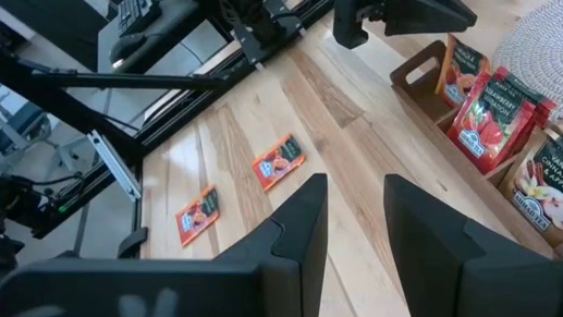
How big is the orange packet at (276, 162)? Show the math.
True size ≈ 7.3 cm
Opposite edges: (258, 177), (298, 145)
Size in the image = √((298 - 258)² + (177 - 145)²) = 51 px
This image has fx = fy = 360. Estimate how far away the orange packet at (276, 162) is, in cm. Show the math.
Distance = focal length × true size / size in the image = 360 × 7.3 / 51 = 51.5 cm
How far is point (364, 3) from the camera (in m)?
0.338
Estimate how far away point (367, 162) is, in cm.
42.2
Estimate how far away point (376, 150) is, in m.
0.427
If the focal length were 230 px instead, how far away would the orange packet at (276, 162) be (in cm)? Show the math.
Distance = focal length × true size / size in the image = 230 × 7.3 / 51 = 32.9 cm
